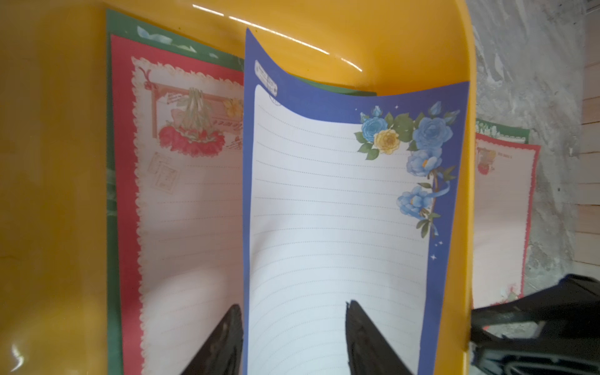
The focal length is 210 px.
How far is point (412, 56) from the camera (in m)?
0.14
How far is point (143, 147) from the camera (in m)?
0.11
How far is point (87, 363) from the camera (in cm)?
9.9
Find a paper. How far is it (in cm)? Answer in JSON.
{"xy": [348, 201], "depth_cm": 15.0}
